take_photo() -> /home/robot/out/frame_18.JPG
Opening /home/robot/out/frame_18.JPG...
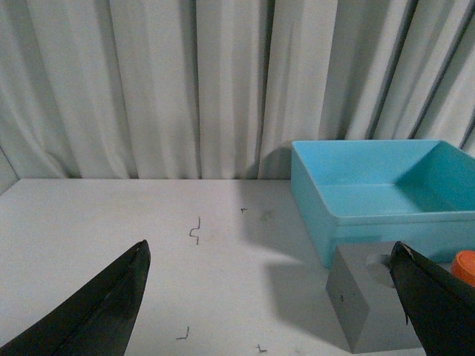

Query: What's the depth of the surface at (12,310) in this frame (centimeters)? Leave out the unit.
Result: 36.5
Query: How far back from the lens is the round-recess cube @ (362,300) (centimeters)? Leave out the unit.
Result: 29.5
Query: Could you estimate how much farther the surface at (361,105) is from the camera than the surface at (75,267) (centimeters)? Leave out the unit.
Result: 12.0
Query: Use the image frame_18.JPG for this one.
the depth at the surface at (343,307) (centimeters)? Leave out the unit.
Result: 34.3
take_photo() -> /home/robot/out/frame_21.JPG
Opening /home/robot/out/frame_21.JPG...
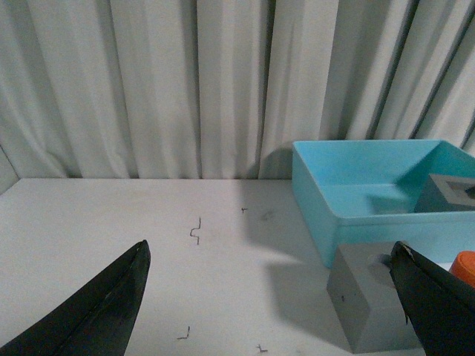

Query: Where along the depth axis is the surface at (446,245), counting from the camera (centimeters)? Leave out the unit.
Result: 41.1
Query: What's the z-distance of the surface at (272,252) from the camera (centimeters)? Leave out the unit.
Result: 45.5
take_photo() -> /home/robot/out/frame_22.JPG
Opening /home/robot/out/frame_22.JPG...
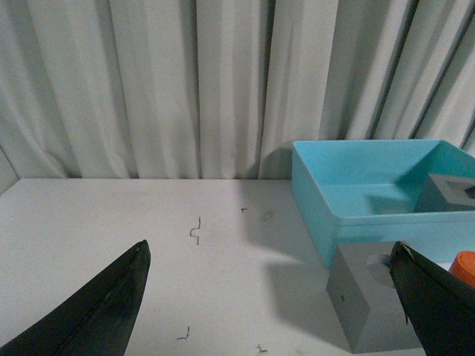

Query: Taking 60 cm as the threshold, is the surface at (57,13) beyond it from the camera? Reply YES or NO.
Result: NO
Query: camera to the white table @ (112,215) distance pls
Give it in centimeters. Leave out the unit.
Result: 52.4
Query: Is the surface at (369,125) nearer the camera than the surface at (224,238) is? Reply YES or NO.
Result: NO
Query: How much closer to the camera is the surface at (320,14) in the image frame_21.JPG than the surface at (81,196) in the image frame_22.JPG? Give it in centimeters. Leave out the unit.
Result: 11.7
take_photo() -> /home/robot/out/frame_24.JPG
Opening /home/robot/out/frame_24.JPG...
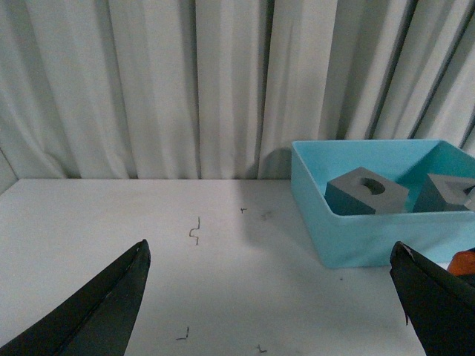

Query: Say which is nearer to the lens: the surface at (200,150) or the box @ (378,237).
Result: box @ (378,237)
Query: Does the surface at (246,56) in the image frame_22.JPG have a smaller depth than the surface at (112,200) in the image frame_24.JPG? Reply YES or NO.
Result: YES
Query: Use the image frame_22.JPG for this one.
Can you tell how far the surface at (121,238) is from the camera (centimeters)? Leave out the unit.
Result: 47.5
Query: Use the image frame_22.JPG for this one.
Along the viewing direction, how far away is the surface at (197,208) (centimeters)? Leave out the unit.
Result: 54.7
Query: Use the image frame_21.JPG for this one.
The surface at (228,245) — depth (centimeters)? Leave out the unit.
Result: 46.7
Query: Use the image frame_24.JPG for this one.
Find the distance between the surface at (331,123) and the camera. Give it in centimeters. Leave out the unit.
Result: 57.6
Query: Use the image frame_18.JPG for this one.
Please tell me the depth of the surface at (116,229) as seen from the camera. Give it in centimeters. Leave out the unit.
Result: 49.6
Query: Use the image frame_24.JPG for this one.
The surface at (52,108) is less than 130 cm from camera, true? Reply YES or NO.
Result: YES
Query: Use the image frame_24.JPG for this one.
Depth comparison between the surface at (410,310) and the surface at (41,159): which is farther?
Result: surface at (41,159)
